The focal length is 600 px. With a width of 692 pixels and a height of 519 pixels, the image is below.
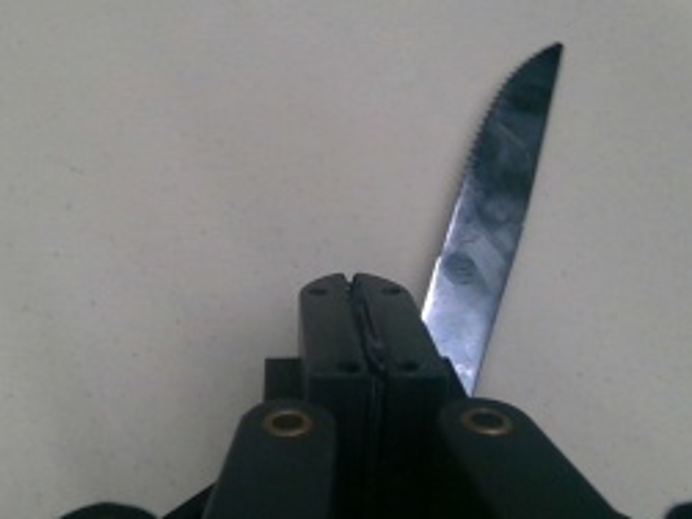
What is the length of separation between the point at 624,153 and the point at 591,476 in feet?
0.26

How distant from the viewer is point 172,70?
0.14 metres

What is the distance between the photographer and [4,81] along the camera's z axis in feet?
0.41

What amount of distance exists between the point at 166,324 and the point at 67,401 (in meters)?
0.02

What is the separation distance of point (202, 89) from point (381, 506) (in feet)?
0.33

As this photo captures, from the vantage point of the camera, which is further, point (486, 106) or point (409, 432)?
point (486, 106)

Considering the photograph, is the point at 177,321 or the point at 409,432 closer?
the point at 409,432

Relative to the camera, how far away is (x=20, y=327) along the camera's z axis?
0.10m

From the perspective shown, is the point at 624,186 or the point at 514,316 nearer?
the point at 514,316

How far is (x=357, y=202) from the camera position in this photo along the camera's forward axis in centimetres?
13.0

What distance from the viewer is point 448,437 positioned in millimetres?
67

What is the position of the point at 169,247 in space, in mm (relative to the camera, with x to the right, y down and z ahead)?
(-35, -2, 116)

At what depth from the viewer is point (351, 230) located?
12.7 cm

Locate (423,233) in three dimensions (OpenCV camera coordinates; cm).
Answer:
(1.6, -0.5, 13.1)

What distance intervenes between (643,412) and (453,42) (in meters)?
0.10

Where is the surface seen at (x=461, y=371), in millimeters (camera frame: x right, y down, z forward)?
(22, 21, 116)

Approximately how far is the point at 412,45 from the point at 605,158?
0.179ft

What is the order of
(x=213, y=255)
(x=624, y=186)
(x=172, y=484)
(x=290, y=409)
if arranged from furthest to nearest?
1. (x=624, y=186)
2. (x=213, y=255)
3. (x=172, y=484)
4. (x=290, y=409)

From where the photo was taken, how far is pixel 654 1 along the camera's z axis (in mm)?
182

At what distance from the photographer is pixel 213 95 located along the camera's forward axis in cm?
13.5

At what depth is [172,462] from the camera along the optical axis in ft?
0.33

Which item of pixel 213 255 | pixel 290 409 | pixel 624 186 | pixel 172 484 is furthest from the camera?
pixel 624 186

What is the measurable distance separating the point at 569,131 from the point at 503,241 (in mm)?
39
